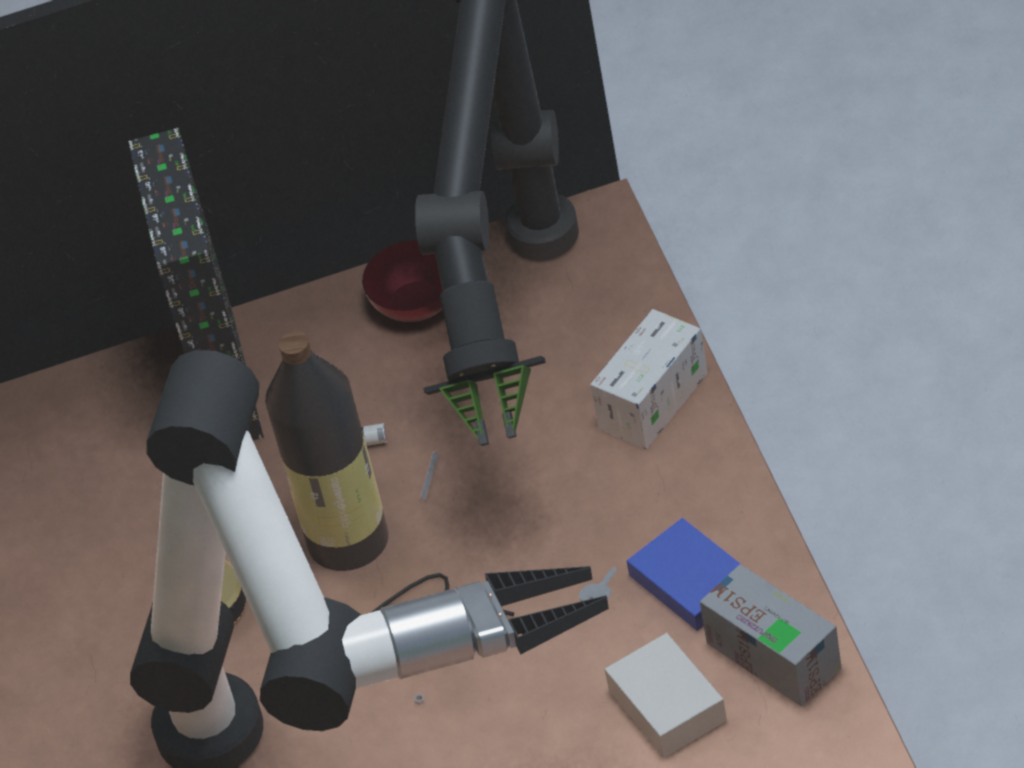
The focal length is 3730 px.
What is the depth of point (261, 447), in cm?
405.2
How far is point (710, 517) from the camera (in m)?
3.90
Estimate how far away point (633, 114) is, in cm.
524.5
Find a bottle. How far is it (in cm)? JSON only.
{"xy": [325, 458], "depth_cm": 378.6}
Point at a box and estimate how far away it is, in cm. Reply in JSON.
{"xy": [649, 379], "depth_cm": 393.7}
